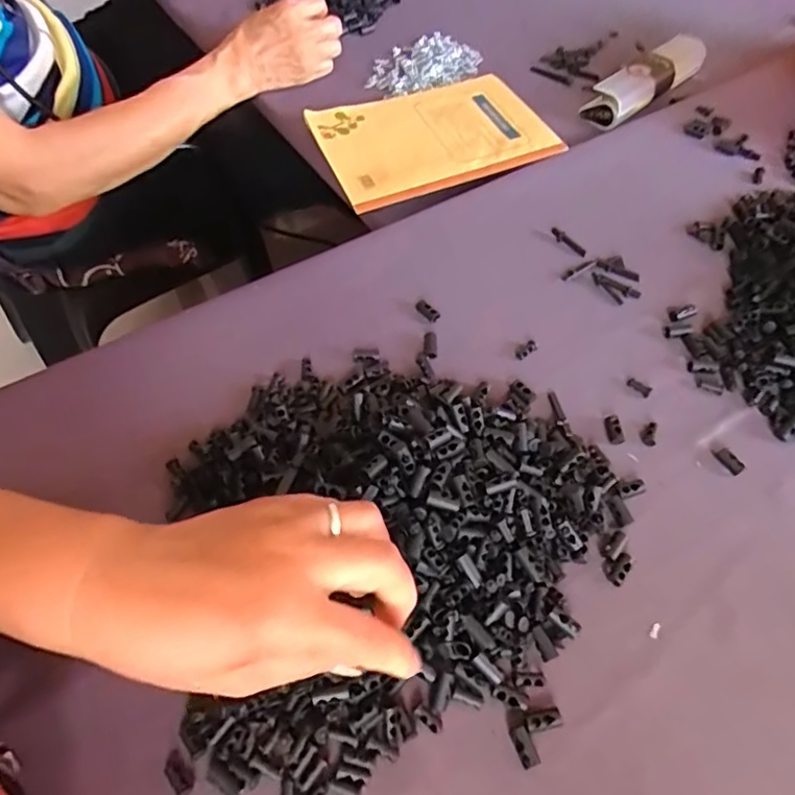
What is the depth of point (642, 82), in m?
0.582
